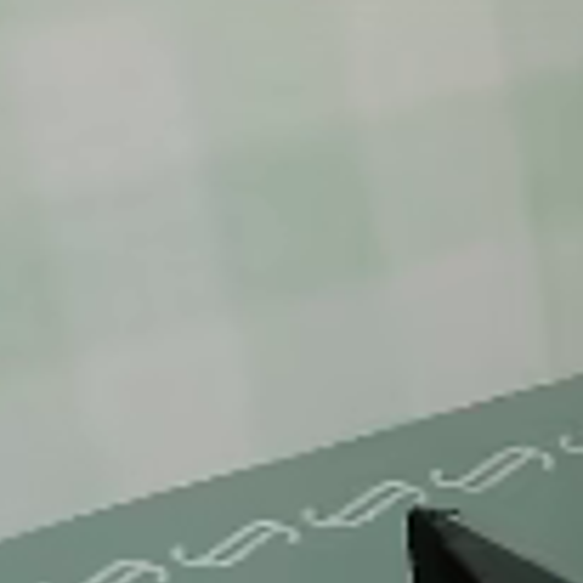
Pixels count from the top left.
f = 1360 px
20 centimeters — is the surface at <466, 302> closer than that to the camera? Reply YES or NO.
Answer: NO
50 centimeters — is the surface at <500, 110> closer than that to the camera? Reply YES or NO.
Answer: YES
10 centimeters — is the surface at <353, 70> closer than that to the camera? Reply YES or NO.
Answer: NO
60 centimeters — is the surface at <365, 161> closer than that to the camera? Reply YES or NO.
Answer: YES
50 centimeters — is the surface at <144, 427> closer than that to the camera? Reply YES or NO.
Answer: YES
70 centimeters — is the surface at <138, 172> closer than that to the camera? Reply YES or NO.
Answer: YES
